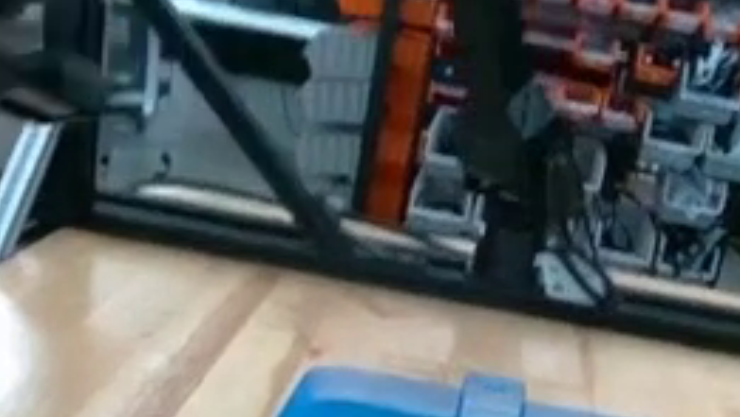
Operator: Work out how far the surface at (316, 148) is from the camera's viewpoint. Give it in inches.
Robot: Approximately 109.8 in.
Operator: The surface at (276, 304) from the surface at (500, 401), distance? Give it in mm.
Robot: Looks like 203 mm.
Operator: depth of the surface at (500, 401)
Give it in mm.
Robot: Roughly 505 mm.
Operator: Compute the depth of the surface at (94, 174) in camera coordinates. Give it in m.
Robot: It's about 0.751 m away.
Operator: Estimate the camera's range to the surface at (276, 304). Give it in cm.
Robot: It's 64.8 cm away.
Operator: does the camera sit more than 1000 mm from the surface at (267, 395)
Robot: No
